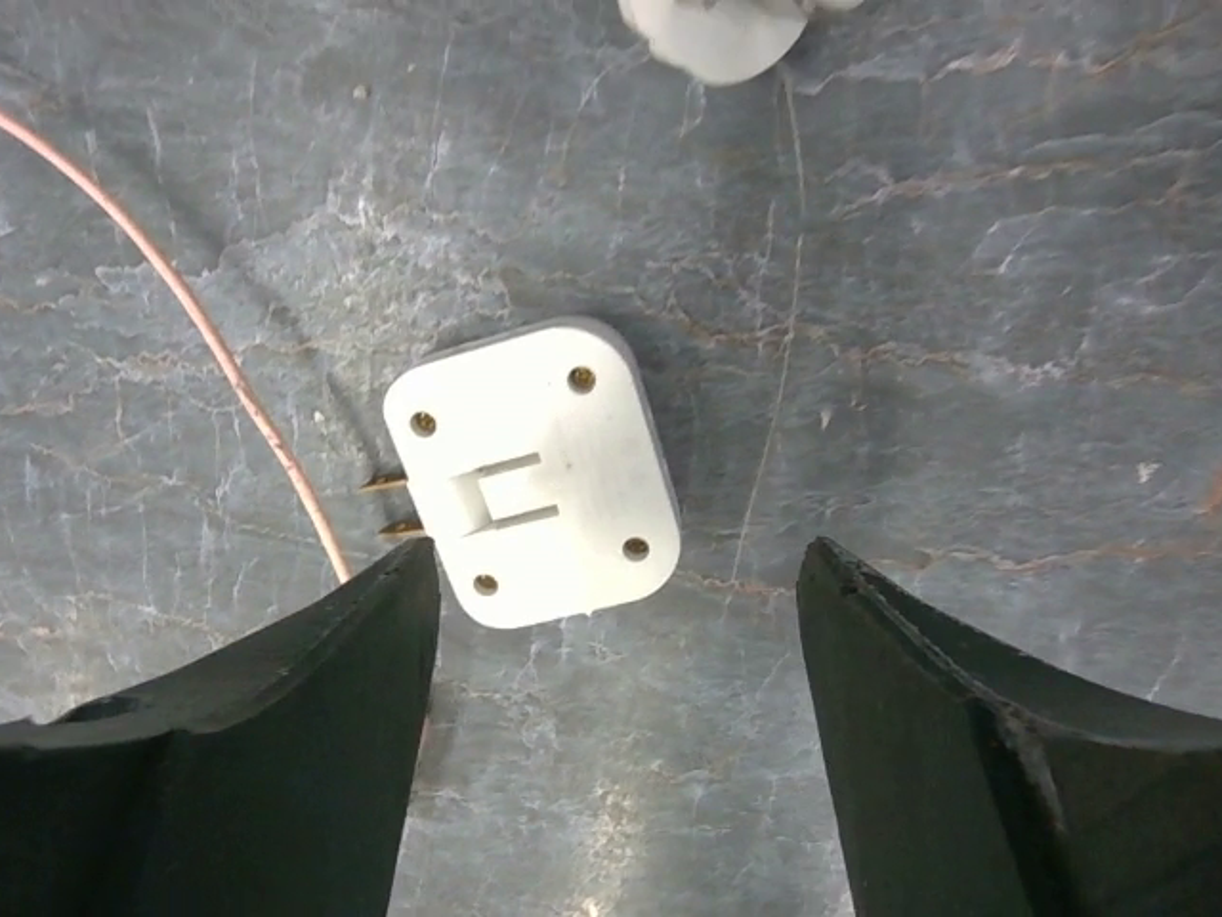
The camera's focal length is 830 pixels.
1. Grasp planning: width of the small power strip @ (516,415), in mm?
About 56 millimetres.
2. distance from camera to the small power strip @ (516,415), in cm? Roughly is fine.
That's 18 centimetres.
